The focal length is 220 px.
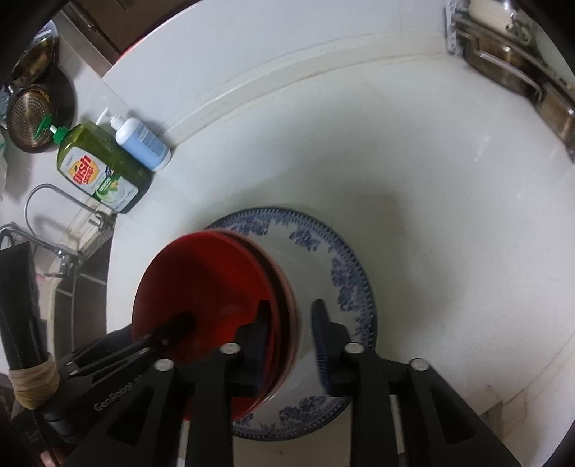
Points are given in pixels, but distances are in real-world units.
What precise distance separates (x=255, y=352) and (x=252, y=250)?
56mm

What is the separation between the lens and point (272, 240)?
0.673ft

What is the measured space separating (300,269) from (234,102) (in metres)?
0.368

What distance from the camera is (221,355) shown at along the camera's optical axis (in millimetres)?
72

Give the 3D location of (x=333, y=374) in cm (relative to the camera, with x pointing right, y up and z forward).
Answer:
(1.5, -4.5, 6.9)

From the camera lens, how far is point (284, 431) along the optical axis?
0.432 ft

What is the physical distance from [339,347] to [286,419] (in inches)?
4.52

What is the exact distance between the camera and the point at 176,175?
349 millimetres

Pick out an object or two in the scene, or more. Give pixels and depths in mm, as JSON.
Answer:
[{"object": "red bowl", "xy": [201, 277], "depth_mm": 163}, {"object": "plate", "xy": [323, 258], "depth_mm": 180}]

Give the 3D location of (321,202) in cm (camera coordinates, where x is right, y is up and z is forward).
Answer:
(3.2, 4.6, 22.6)

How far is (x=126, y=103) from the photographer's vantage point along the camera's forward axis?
0.901ft

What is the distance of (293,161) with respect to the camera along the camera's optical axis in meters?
0.261

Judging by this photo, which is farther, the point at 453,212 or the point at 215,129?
the point at 215,129

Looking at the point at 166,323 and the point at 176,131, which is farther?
the point at 176,131

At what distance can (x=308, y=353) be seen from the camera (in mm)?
160

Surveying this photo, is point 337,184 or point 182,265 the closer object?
point 182,265

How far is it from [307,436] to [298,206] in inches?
9.09

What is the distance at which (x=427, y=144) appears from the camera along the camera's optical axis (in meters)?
0.210
